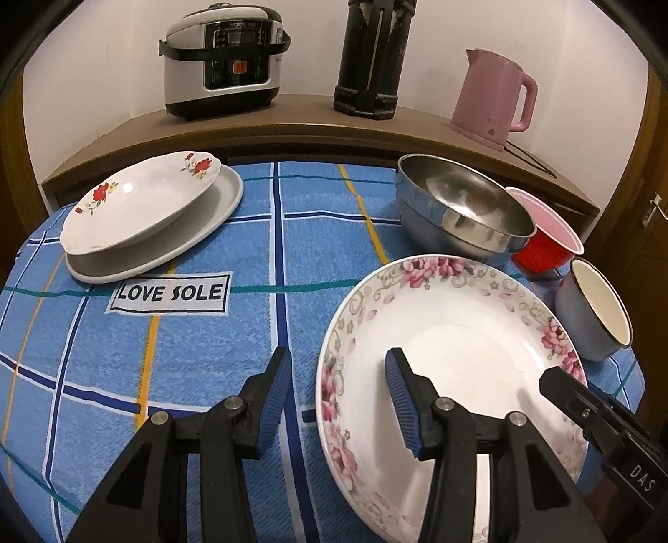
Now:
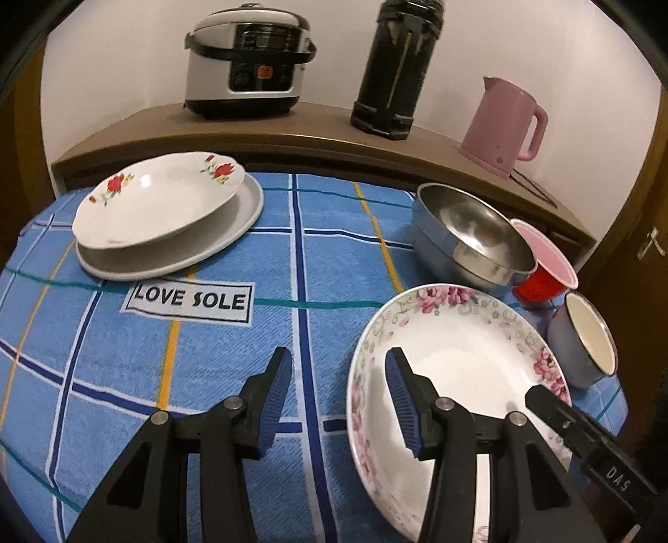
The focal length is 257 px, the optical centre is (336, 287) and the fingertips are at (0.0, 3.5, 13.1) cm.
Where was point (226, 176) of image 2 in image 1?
[204, 171]
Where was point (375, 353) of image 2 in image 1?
[355, 334]
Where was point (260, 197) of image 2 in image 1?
[239, 188]
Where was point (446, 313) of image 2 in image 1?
[438, 286]
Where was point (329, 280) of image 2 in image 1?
[309, 262]
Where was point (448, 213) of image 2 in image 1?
[436, 183]
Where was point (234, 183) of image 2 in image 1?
[210, 176]
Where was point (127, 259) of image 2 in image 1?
[111, 262]
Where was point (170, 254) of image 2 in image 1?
[150, 252]
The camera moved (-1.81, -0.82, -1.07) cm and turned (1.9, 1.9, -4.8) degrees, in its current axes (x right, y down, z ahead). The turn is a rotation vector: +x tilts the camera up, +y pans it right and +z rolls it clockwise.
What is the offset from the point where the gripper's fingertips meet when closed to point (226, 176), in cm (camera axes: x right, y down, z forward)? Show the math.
Same point in image 1: (204, 171)
Lens distortion: too large to triangulate
Depth ≈ 21.6 cm
Right of the camera ≈ -10.7 cm
Down from the camera ≈ -10.8 cm
From the fingertips = (right, down, depth) − fingertips = (-10.7, -10.8, 21.6) − (0.0, 3.5, 13.1) = (-10.7, -14.3, 8.5) cm
If I closed now, would that point be between the fingertips? no
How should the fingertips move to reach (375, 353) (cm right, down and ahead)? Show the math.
Same point in image 1: (355, 334)
Lens distortion: small
Without the rotation = (355, 334) rotated by (-1.9, -1.9, 4.8) degrees = (342, 344)
Disparity in x = 342 − 375 = -33 px
Pixels from centre = 342 − 336 = 6 px
Depth = (focal length × move right − pixels from centre × move ahead) ÷ disparity = (257 × (-1.81) − 6 × (-1.07)) ÷ (-33) = (-465.17 − (-6.42)) ÷ (-33) = -458.75 ÷ (-33) = 13.9 cm
Right of the camera ≈ 2.2 cm
Down from the camera ≈ 3.7 cm
From the fingertips = (right, down, depth) − fingertips = (2.2, 3.7, 13.9) − (0.0, 3.5, 13.1) = (2.2, 0.2, 0.8) cm
If I closed now, would that point be between the fingertips? maybe
